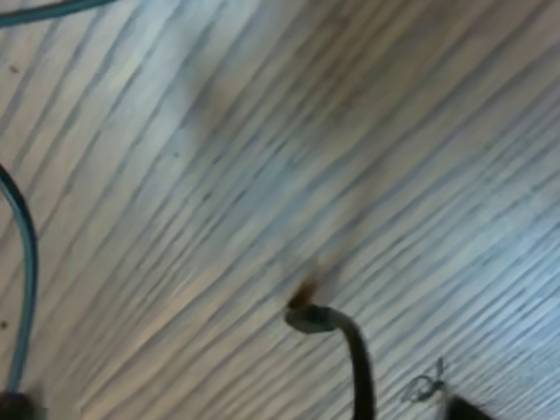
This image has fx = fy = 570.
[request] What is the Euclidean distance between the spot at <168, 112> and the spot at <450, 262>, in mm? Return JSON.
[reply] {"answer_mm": 109}
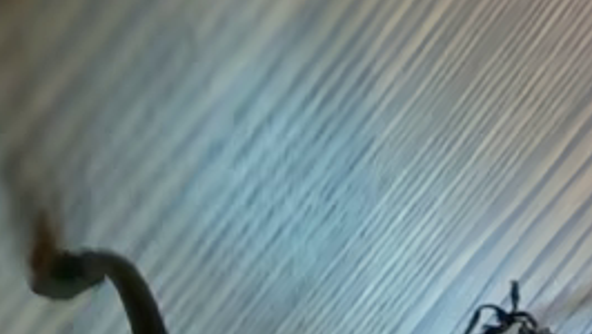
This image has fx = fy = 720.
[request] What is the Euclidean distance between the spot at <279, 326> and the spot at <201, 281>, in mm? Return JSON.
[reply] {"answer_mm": 31}
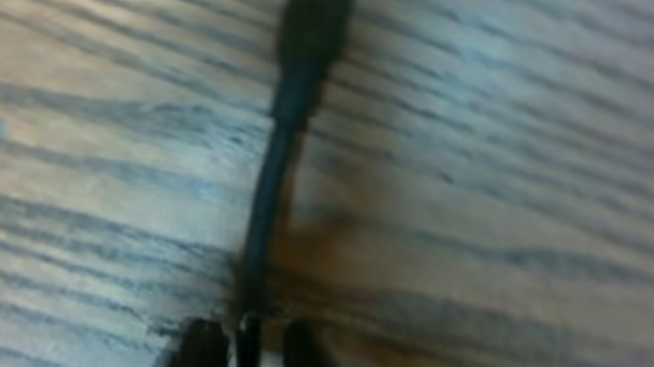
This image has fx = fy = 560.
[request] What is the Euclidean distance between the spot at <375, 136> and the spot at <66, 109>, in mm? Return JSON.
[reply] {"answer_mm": 58}
